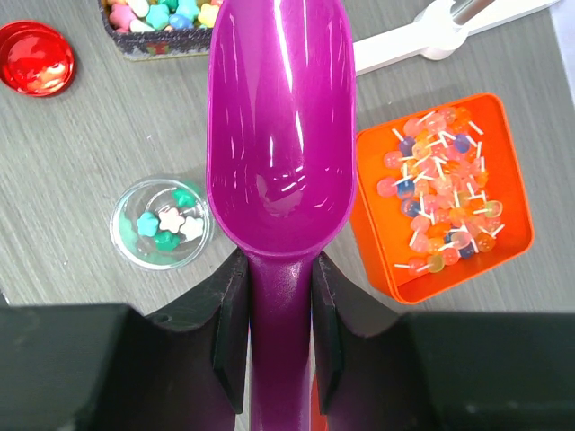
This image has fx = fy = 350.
Taking depth into account, the spot at pixel <513, 127> and the spot at pixel <415, 306> are 26 centimeters apart.
The vector from the spot at pixel <143, 39> to the spot at pixel <429, 20> has a length of 30 centimeters.
Looking through the camera, the spot at pixel <143, 39> is about 30 centimeters away.
From the viewpoint of this photo, the spot at pixel <422, 162> is 40 centimeters away.
Between the spot at pixel <264, 311> and the spot at pixel <113, 131>, the distance is 29 centimeters.
Judging by eye, the spot at pixel <429, 20> is 38 centimeters from the camera.
